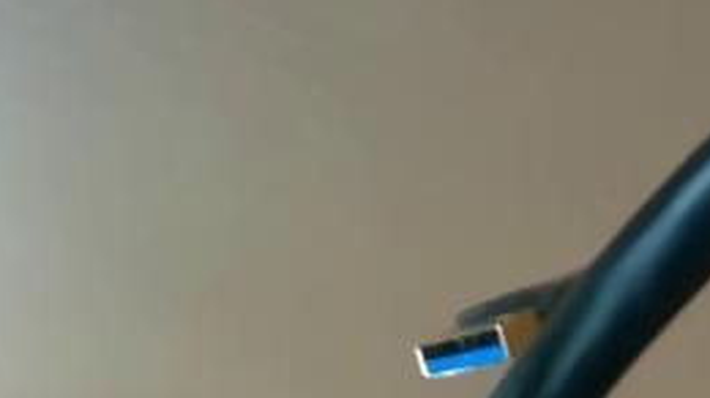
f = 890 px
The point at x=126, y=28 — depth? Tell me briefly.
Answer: Somewhere near 56.5 centimeters.
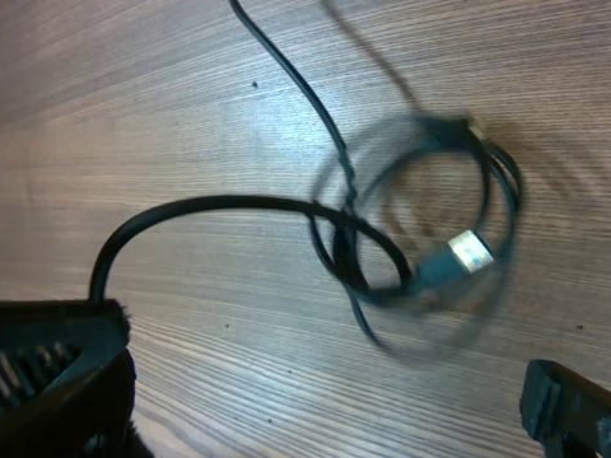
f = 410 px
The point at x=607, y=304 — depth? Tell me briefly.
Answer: Somewhere near 22.4 centimeters.
